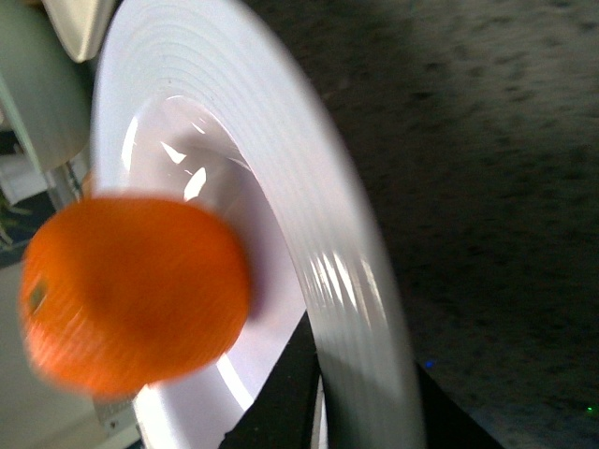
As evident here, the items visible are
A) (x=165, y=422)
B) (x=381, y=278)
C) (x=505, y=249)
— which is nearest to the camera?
(x=381, y=278)

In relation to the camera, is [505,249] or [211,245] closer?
[505,249]

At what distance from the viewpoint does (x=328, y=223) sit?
6.6cm

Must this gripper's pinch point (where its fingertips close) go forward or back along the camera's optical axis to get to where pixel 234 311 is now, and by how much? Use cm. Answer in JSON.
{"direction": "forward", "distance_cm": 4.3}

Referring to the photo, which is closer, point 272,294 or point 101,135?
point 272,294

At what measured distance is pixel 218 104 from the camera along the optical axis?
8.9 centimetres

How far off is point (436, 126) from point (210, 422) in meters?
0.171

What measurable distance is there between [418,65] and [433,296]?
0.060 metres

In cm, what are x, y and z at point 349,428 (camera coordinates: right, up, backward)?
(1.0, -3.9, -7.2)

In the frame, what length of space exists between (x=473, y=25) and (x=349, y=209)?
49 mm

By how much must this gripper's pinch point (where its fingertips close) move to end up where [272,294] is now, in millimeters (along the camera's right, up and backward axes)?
(-19, -3, -48)

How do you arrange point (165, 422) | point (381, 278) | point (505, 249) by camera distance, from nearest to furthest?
point (381, 278) → point (505, 249) → point (165, 422)

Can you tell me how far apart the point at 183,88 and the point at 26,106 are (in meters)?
0.251

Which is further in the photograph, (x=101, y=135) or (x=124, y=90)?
(x=101, y=135)

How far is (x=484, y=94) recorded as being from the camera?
7.8 centimetres

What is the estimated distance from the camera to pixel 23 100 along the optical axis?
0.912ft

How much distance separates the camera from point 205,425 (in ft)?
0.600

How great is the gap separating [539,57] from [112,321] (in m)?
0.125

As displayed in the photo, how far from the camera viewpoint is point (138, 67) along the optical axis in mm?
134

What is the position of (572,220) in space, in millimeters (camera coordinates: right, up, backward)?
(54, 2, -73)

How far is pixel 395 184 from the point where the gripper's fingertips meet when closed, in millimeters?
39

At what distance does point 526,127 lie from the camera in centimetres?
7.4

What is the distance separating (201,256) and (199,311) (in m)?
0.020

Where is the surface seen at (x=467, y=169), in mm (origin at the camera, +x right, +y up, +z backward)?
(39, 14, -86)

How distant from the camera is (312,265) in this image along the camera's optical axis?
0.239 feet

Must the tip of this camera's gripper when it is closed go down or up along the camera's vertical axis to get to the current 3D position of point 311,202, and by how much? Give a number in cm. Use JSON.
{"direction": "up", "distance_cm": 2.7}

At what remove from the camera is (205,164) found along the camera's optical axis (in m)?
0.157
